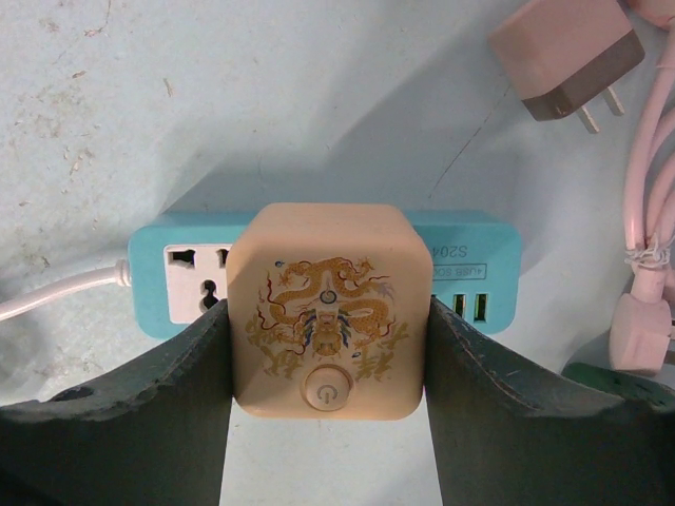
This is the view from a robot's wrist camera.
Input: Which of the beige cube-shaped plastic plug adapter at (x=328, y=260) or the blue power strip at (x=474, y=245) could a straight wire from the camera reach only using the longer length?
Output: the blue power strip
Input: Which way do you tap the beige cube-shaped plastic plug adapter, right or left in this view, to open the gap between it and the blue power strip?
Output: left
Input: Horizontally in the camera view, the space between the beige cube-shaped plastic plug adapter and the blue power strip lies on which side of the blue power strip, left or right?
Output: left
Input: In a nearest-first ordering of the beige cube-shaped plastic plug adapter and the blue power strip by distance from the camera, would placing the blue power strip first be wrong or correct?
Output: wrong
